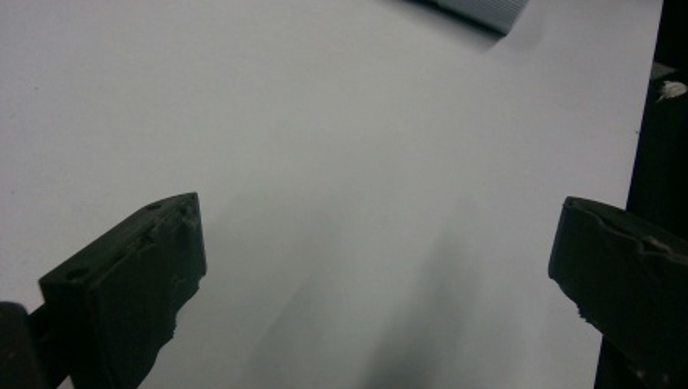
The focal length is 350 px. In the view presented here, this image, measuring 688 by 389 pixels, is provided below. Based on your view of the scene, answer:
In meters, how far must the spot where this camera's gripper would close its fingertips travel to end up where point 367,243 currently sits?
0.036

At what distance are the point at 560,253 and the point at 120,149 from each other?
177mm

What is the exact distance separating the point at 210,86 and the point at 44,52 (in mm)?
95

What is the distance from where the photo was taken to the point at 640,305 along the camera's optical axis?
64 millimetres

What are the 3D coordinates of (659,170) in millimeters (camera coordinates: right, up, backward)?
(177, 13, -196)

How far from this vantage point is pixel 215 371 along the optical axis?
0.380 feet

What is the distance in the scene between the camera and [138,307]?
66 mm

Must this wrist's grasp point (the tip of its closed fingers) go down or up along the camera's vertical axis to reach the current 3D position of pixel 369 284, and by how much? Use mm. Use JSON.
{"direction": "down", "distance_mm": 28}

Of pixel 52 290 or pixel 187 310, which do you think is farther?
pixel 187 310

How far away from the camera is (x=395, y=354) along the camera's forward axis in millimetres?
124

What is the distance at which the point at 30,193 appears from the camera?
0.477ft

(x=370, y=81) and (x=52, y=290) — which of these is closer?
(x=52, y=290)

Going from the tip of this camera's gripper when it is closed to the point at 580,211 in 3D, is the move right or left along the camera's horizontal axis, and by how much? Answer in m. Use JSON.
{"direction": "right", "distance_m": 0.044}

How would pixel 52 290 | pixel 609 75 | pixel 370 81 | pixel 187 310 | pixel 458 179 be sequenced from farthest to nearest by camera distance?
pixel 609 75, pixel 370 81, pixel 458 179, pixel 187 310, pixel 52 290

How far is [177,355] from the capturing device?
117 mm

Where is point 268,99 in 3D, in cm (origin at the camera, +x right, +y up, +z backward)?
(-4.0, 5.1, -18.8)

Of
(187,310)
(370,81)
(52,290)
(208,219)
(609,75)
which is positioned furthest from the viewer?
(609,75)

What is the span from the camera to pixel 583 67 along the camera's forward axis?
233 millimetres

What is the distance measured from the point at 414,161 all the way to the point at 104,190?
0.140 m

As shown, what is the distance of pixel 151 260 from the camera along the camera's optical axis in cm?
7.1

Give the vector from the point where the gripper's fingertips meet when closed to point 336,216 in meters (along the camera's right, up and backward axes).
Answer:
(-0.013, -0.002, -0.039)

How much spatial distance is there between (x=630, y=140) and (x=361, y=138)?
0.507ft

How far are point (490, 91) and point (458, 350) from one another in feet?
0.497

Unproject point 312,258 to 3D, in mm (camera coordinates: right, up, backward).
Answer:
(-13, -25, -141)

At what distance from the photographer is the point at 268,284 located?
0.134 m

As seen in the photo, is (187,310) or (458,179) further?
(458,179)

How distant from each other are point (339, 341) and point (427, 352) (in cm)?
3.2
